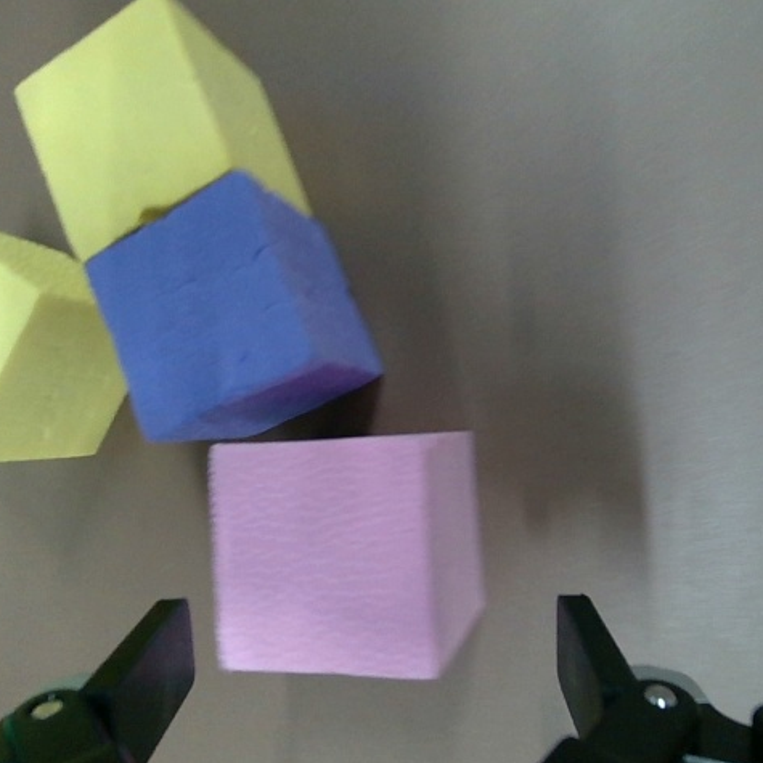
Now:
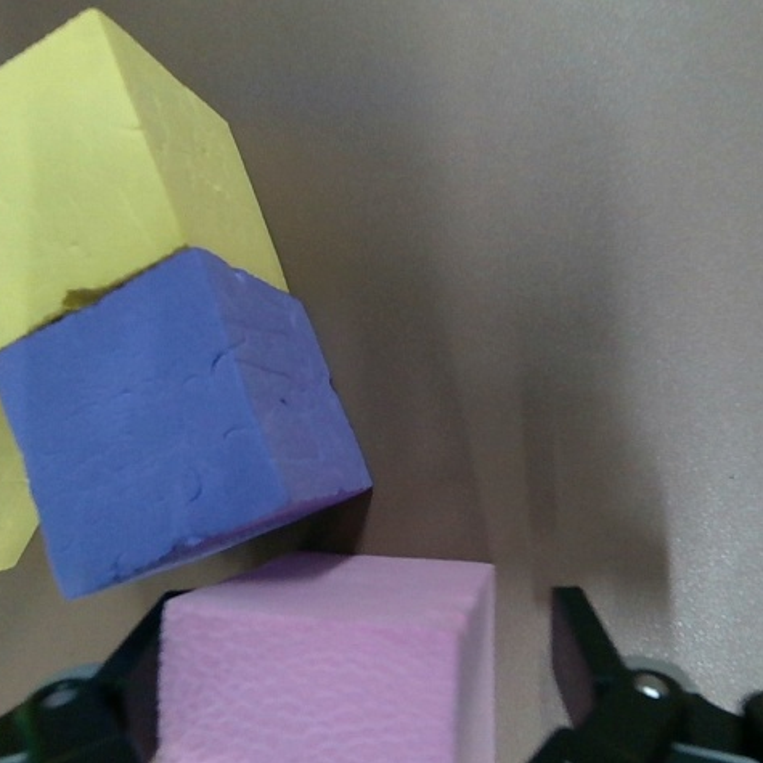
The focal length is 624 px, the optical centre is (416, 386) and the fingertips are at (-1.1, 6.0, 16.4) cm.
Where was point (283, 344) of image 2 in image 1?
[309, 253]
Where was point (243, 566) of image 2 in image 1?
[275, 439]
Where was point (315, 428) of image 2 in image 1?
[335, 318]
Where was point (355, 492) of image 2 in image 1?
[368, 376]
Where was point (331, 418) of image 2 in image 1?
[348, 316]
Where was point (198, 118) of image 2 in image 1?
[237, 74]
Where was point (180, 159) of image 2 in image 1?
[225, 105]
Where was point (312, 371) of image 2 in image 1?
[332, 279]
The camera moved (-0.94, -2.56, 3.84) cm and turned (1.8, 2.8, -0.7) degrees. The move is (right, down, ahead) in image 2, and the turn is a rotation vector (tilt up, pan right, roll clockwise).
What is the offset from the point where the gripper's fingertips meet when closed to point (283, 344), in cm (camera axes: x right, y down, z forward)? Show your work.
In image 1: (309, 253)
Lens distortion: small
Without the rotation = (309, 253) rotated by (-1.8, -2.8, 0.7) degrees = (280, 271)
Disparity in y = 271 - 344 = -73 px
Pixels from centre = 271 - 386 = -115 px
Depth = (focal length × move down - pixels from centre × move ahead) / disparity = (624 × (-2.56) - (-115) × 3.84) / (-73) = (-1597.44 - (-441.6)) / (-73) = -1155.84 / (-73) = 15.8 cm
Right of the camera = (x - centre x) × depth / focal length = (283 - 416) × 15.8 / 624 = -3.4 cm
Down from the camera = (y - centre y) × depth / focal length = (344 - 386) × 15.8 / 624 = -1.1 cm
From the fingertips = (right, down, depth) - fingertips = (-3.4, -1.1, 15.8) - (-1.1, 6.0, 16.4) = (-2.3, -7.1, -0.6) cm
Would closing now pinch that exact spot? no
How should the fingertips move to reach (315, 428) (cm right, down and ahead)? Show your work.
In image 1: (335, 318)
Lens distortion: small
Without the rotation = (335, 318) rotated by (-1.8, -2.8, 0.7) degrees = (305, 336)
Disparity in y = 336 - 428 = -92 px
Pixels from centre = 336 - 386 = -50 px
Depth = (focal length × move down - pixels from centre × move ahead) / disparity = (624 × (-2.56) - (-50) × 3.84) / (-92) = (-1597.44 - (-192)) / (-92) = -1405.44 / (-92) = 15.3 cm
Right of the camera = (x - centre x) × depth / focal length = (315 - 416) × 15.3 / 624 = -2.5 cm
Down from the camera = (y - centre y) × depth / focal length = (428 - 386) × 15.3 / 624 = 1.0 cm
From the fingertips = (right, down, depth) - fingertips = (-2.5, 1.0, 15.3) - (-1.1, 6.0, 16.4) = (-1.4, -5.0, -1.1) cm
Would closing now pinch that exact spot? no
